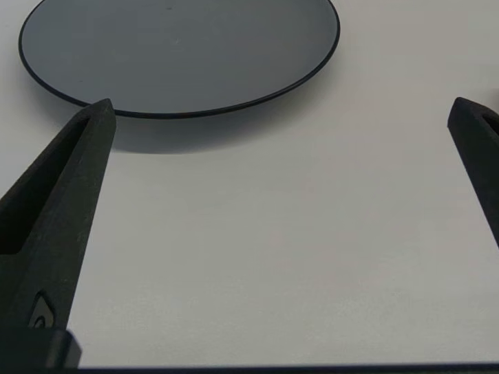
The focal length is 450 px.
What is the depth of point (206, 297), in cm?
18.8
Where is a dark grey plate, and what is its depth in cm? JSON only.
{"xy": [188, 36], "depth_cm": 33.3}
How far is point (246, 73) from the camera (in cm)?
29.6
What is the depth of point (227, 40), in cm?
32.7
